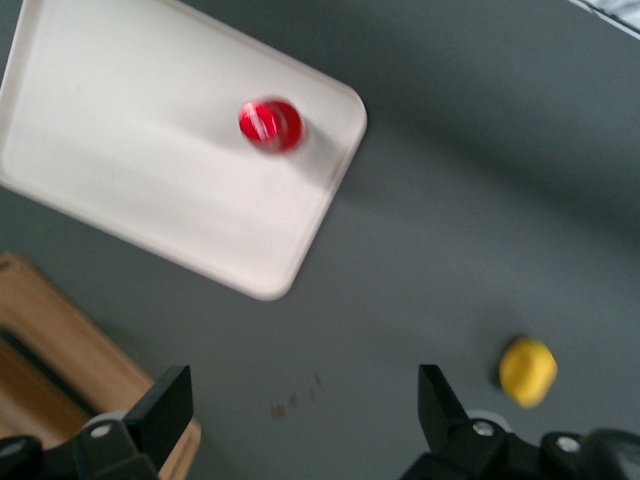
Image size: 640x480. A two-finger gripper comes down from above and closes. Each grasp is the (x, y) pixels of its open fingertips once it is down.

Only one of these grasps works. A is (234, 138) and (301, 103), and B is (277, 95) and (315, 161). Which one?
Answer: A

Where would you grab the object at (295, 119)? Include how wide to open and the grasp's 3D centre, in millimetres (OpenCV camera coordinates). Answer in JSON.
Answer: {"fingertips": [[272, 74], [281, 172]], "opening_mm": 86, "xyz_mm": [-44, -105, 348]}

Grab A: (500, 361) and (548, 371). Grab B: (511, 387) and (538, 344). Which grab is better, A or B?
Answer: A

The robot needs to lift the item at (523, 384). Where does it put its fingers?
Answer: [[493, 367], [555, 366]]

